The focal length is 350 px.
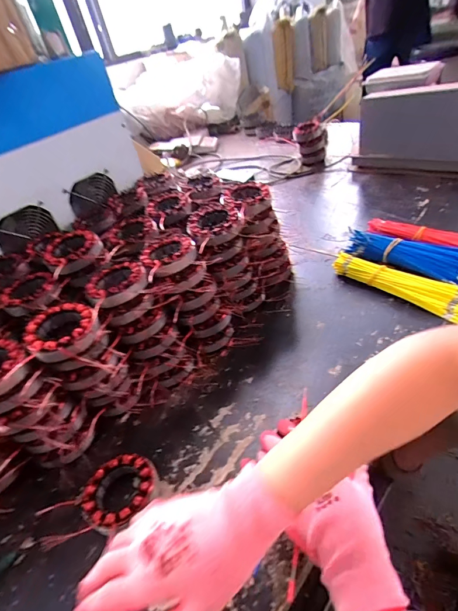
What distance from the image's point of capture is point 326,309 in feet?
2.05

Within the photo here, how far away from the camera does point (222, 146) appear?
1486mm

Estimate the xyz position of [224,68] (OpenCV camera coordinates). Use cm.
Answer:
(-2.2, -116.7, 171.5)

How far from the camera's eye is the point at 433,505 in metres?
0.83

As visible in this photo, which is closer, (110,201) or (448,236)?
(448,236)

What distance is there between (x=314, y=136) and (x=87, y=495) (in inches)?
44.10

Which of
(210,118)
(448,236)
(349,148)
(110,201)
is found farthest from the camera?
(210,118)

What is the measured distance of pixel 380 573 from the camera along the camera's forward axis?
27.8 centimetres

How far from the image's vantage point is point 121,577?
0.831 feet

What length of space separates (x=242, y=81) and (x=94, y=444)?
1.90m

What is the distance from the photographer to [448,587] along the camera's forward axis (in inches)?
28.34

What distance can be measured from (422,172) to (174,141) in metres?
1.04

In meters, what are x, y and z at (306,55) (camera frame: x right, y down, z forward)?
(0.477, -1.526, 2.128)

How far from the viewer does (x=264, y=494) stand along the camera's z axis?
25.4 cm

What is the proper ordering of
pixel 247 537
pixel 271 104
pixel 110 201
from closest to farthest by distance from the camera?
pixel 247 537
pixel 110 201
pixel 271 104

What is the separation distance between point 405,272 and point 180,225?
42.1 centimetres

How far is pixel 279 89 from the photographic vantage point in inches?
82.17

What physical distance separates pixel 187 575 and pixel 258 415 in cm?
26.5

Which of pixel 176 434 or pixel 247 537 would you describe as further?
pixel 176 434

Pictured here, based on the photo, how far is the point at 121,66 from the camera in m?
2.13

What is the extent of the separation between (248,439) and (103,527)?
19.5 cm

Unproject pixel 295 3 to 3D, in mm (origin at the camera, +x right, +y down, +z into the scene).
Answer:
(422, -1907, 2196)
